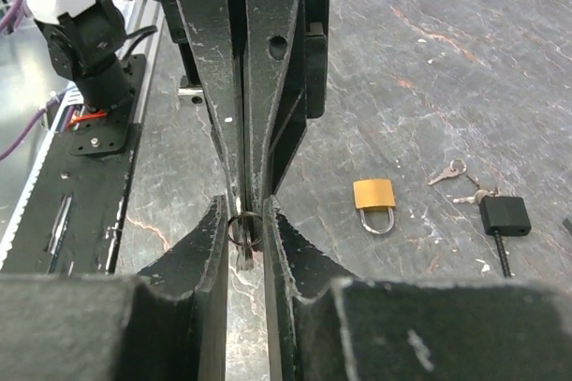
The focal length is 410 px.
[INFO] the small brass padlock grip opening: 3.4 centimeters.
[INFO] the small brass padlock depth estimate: 38.7 centimeters.
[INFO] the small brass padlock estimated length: 5.3 centimeters.
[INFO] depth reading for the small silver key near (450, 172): 40.3 centimeters.
